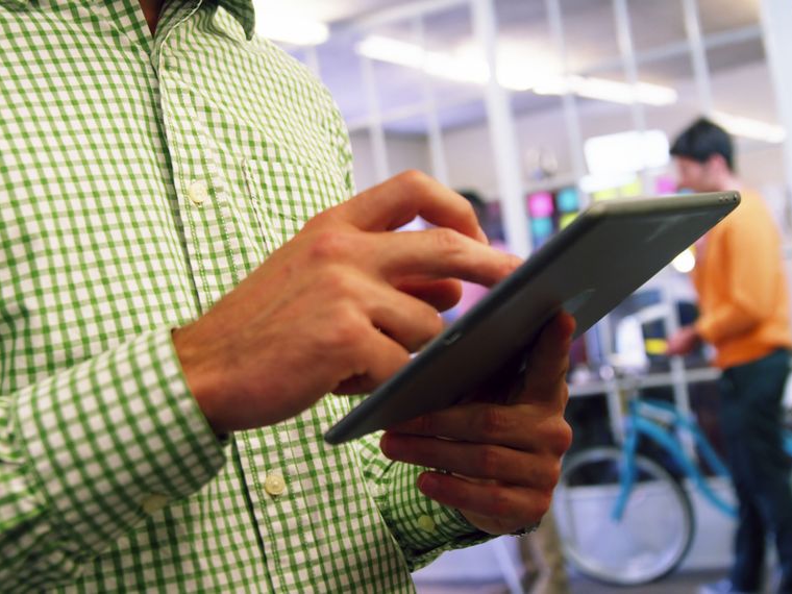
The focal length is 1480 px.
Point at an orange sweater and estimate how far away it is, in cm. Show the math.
Location: (744, 286)
Opposite edges: (744, 192), (744, 363)
Apparent span = 363 - 192 = 171 px
Actual span ≈ 51.7 cm
Distance from the camera = focal length * actual span / apparent span = 1480 * 51.7 / 171 = 447.5 cm
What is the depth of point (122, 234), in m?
1.839
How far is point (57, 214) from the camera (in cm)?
181.8
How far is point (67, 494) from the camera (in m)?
1.671
